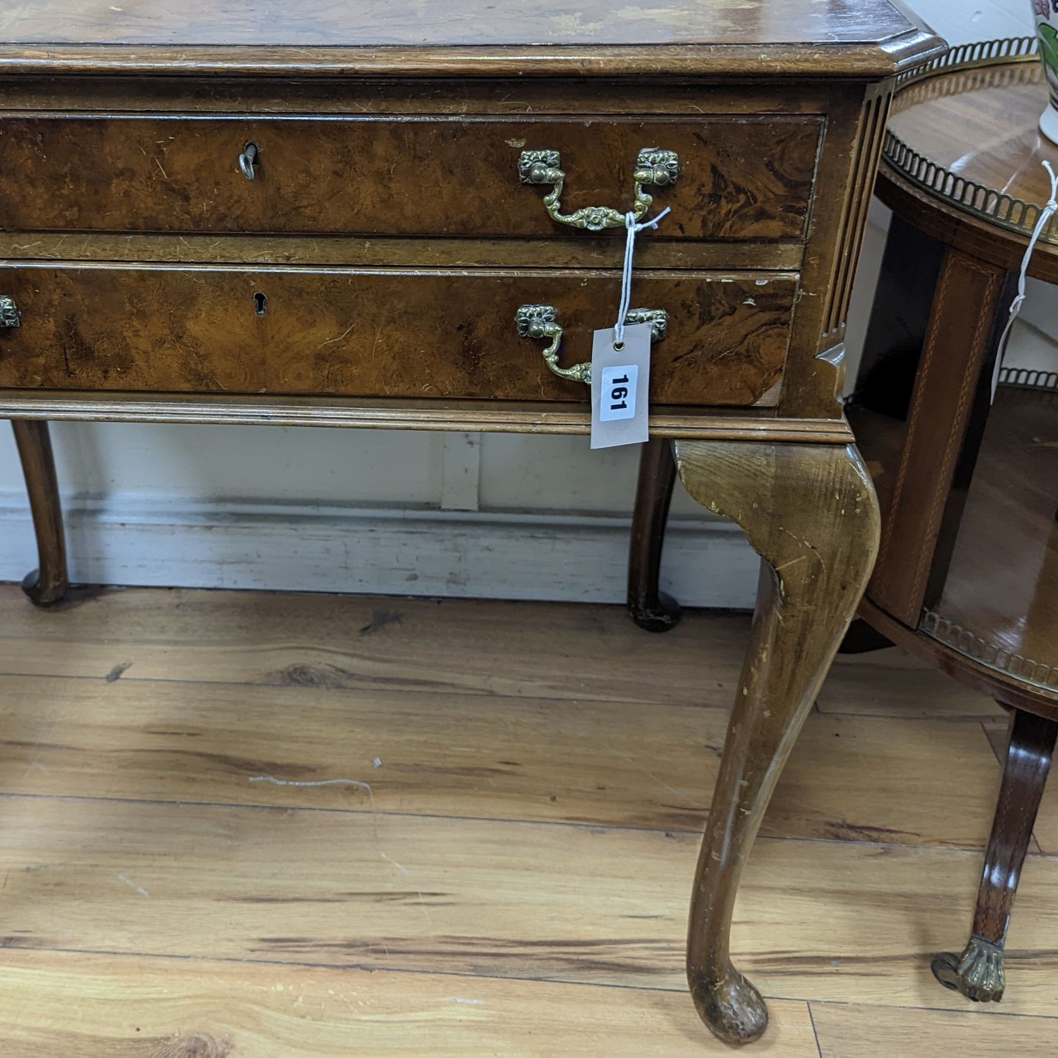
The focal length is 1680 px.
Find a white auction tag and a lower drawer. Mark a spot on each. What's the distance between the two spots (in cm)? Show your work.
White auction tag: pixel (619, 387), depth: about 83.3 cm
Lower drawer: pixel (258, 326), depth: about 85.3 cm
Offset in the image plane: about 18.3 cm
Depth offset = 85.3 - 83.3 = 2.0 cm
Total distance = sqrt(offset in the image plane^2 + depth offset^2) = sqrt(18.3^2 + 2.0^2) = 18.4 cm
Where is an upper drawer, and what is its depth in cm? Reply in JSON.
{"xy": [261, 176], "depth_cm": 81.6}
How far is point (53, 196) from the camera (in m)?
0.833
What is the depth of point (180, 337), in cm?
85.9
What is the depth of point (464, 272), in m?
0.828
